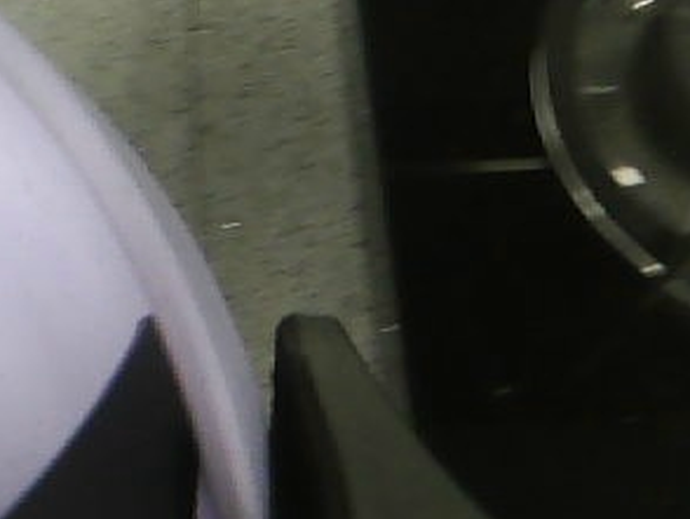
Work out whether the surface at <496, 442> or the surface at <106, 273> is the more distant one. surface at <496, 442>
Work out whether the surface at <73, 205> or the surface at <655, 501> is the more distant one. surface at <655, 501>
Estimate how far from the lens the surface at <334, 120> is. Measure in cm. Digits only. 41.1
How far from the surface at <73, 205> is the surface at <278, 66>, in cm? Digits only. 29.0
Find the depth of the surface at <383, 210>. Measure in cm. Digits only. 39.6
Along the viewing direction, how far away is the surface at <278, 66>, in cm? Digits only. 41.8
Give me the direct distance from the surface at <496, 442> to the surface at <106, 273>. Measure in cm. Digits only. 25.0
